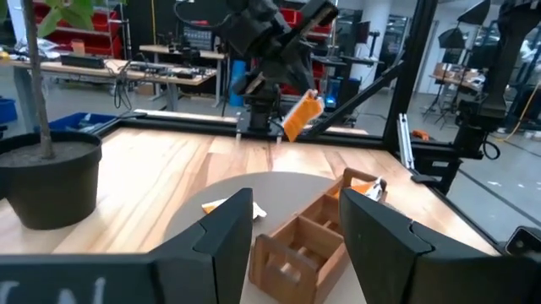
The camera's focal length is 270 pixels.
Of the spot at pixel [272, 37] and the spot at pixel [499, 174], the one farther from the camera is the spot at pixel [499, 174].
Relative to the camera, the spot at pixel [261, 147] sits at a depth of 0.69 meters.
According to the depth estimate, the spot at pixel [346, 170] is 0.46 meters from the camera.
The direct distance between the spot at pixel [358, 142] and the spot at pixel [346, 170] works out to 0.33 meters.
